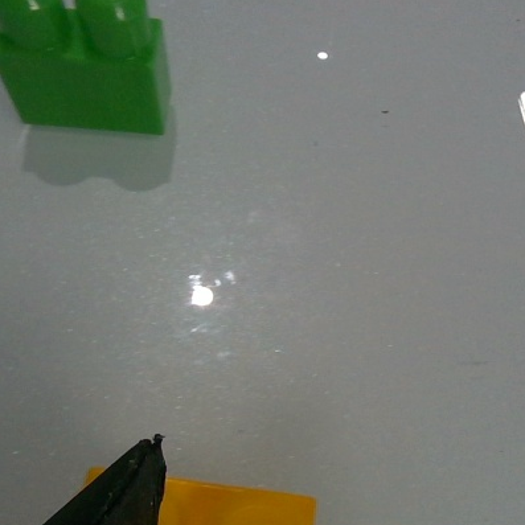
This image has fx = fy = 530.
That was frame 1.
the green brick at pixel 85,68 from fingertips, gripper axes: 10.1 centimeters left; 5.2 centimeters up; 15.6 centimeters forward
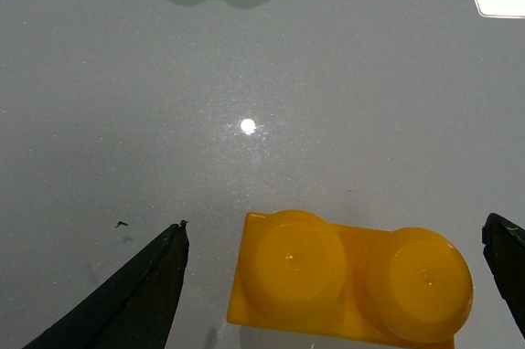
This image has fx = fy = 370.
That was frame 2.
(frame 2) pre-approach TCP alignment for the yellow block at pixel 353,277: 0.7 centimeters right; 0.7 centimeters down
